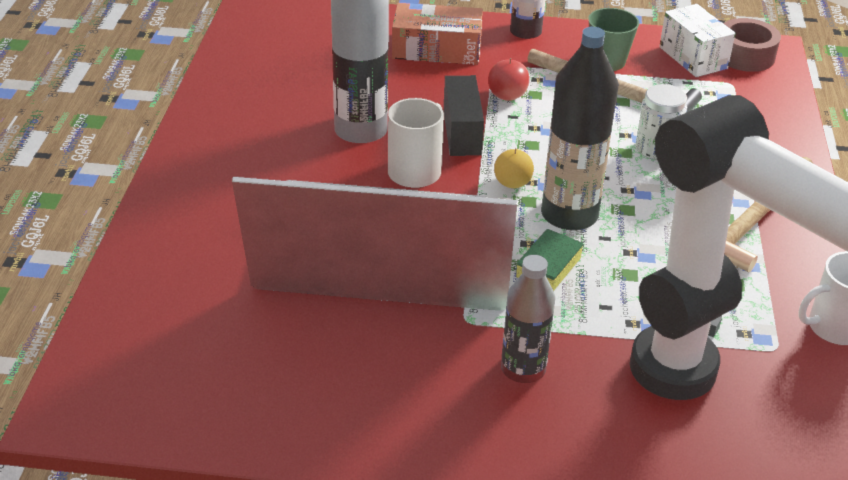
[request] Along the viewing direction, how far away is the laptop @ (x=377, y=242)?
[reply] 1.56 m
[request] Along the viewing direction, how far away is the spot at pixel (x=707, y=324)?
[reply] 1.49 m
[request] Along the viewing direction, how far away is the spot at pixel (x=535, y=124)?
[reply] 2.00 m
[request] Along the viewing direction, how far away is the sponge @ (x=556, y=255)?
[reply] 1.70 m
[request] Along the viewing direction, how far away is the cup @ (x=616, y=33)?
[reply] 2.07 m
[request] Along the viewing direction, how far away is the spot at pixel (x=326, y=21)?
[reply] 2.25 m
